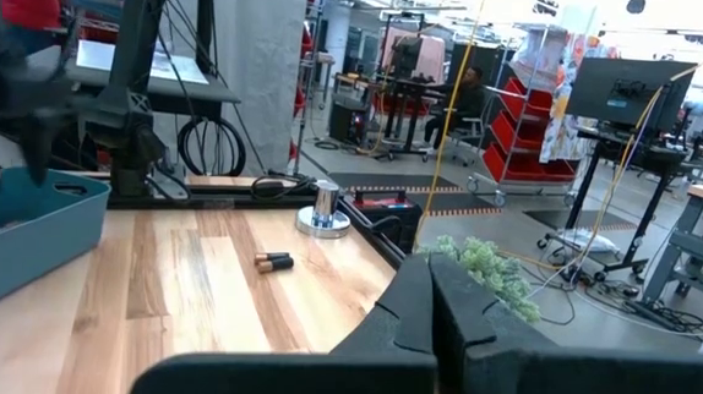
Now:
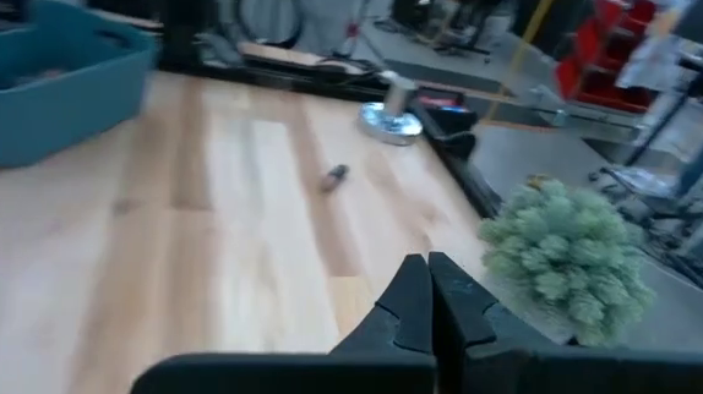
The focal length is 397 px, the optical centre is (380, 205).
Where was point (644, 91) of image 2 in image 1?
[564, 162]
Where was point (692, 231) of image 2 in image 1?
[644, 277]
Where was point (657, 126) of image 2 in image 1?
[581, 189]
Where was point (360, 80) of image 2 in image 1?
[294, 190]
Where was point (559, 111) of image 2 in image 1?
[497, 192]
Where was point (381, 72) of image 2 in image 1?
[314, 182]
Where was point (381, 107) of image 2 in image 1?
[313, 208]
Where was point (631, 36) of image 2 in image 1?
[537, 120]
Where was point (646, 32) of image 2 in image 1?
[550, 115]
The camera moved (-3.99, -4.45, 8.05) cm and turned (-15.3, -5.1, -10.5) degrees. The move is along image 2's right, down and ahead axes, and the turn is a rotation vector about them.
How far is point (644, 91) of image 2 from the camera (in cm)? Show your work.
Same point in image 1: (564, 162)
Lens distortion: small
Corrected for the turn = (564, 162) rotated by (15.3, 5.1, 10.5) degrees = (637, 87)
Parallax in x = 637 − 644 = -7 px, too small to triangulate
Depth by eye ≈ 379.2 cm
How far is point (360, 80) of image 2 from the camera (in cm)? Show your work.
Same point in image 1: (294, 190)
Lens distortion: small
Corrected for the turn = (294, 190) rotated by (15.3, 5.1, 10.5) degrees = (341, 69)
Parallax in x = 341 − 360 = -19 px
Pixels from centre = 341 − 380 = -39 px
Depth = (focal length × move right − pixels from centre × move ahead) ÷ parallax = (397 × (-3.99) − (-39) × 8.05) ÷ (-19) = (-1584.03 − (-313.95)) ÷ (-19) = -1270.08 ÷ (-19) = 66.8 cm
